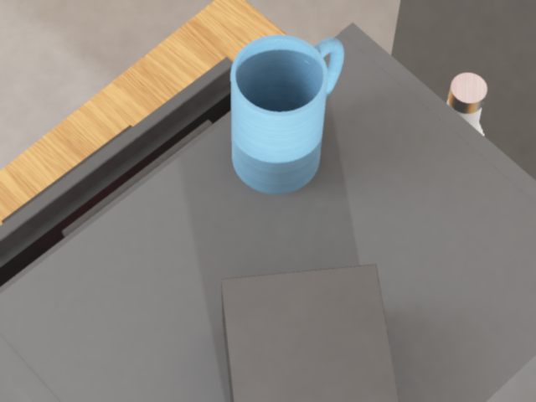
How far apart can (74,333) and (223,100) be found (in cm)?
37.9

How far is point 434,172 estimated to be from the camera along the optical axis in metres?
0.99

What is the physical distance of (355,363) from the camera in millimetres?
837

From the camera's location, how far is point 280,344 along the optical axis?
843mm

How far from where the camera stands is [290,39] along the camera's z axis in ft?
2.99

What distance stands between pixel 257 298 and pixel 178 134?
0.39 meters

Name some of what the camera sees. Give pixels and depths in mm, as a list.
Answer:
- mug (280, 86): 963 mm

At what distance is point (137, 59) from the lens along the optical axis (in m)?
2.25

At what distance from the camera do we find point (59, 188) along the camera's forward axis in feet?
3.81

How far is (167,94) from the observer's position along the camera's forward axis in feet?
4.53

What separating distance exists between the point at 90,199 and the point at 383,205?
0.32 metres

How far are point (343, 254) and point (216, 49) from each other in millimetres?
506

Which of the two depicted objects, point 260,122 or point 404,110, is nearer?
point 260,122

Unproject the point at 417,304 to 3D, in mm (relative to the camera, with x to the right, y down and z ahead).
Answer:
(104, 72, 936)

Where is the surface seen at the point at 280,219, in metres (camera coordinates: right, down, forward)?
(0.009, 0.014, 0.966)

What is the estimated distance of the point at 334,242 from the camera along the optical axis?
958 millimetres

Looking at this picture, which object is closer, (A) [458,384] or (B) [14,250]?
(A) [458,384]
